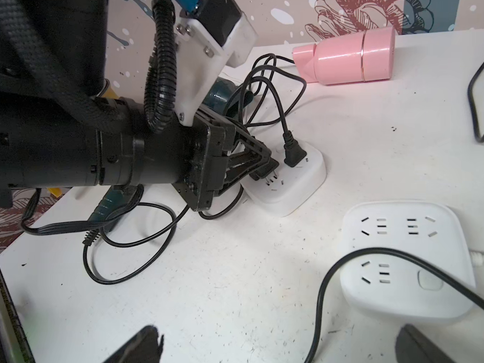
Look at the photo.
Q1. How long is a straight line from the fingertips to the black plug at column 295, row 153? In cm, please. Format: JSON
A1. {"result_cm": 22.7}

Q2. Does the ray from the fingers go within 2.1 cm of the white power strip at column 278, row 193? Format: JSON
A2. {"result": false}

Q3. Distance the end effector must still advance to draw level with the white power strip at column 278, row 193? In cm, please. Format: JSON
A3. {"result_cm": 19.4}

